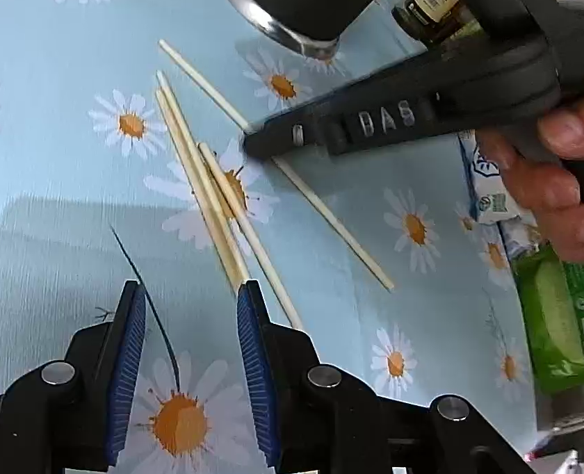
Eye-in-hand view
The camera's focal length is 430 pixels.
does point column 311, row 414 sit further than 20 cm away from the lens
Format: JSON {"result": false}
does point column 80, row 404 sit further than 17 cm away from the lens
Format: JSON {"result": false}
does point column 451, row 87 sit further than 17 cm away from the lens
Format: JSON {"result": false}
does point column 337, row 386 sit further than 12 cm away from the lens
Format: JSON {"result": false}
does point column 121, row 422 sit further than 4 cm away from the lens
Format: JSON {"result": true}
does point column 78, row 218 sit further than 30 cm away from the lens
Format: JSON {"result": false}
